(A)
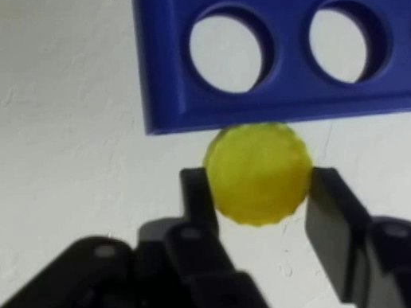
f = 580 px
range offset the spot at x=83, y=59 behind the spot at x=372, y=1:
18.4 cm
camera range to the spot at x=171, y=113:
15.7 cm
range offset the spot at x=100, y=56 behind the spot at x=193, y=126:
20.3 cm
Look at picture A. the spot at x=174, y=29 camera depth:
15.8 cm
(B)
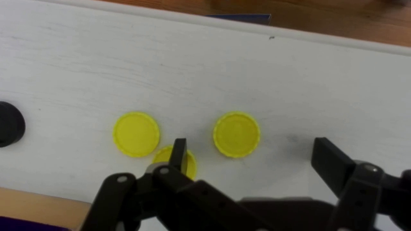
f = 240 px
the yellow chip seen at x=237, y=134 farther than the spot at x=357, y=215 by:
8.4 cm
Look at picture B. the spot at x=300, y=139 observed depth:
16.4 cm
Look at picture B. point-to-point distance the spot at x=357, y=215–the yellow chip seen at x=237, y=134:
9.1 cm
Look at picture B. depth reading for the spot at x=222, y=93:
15.9 cm
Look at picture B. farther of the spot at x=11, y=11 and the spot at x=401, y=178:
the spot at x=11, y=11
